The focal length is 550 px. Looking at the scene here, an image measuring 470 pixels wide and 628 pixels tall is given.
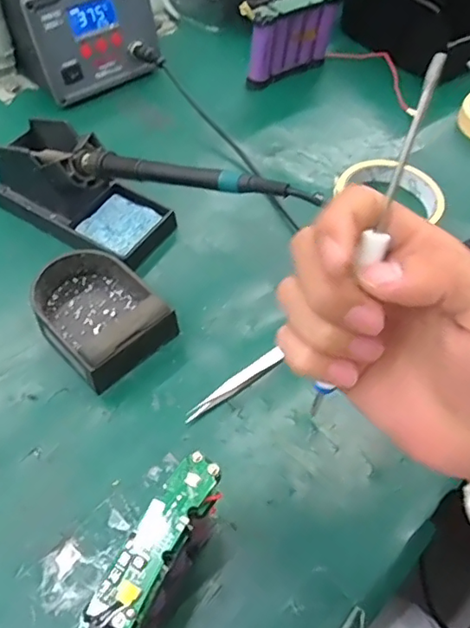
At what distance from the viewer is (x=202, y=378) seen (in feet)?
1.285

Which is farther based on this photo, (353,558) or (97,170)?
(97,170)

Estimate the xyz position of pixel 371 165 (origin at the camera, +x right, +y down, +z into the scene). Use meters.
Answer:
(0.123, -0.134, 0.500)

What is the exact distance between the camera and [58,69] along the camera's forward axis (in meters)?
0.542

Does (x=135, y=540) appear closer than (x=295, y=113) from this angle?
Yes

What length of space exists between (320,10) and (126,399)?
461mm

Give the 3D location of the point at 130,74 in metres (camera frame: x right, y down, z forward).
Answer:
(-0.114, -0.260, 0.589)

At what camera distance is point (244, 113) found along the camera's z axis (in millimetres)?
594

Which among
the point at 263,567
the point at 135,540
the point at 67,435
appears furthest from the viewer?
the point at 67,435

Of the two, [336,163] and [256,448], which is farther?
[336,163]

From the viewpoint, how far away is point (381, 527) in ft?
1.117

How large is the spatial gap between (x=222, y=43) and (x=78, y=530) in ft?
1.883

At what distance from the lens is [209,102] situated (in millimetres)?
600

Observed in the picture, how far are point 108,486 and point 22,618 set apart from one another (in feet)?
0.272

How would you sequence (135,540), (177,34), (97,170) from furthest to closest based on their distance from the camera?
(177,34), (97,170), (135,540)

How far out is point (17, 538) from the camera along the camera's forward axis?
32.6 cm

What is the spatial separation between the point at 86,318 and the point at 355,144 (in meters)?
0.316

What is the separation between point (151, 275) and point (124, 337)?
0.097 metres

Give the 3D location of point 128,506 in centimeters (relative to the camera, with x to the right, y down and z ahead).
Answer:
(-6.6, 11.8, 34.0)

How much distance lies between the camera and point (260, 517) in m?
0.343

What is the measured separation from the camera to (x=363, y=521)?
34.3cm

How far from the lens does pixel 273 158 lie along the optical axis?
52.4cm

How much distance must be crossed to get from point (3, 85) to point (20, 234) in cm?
23.4
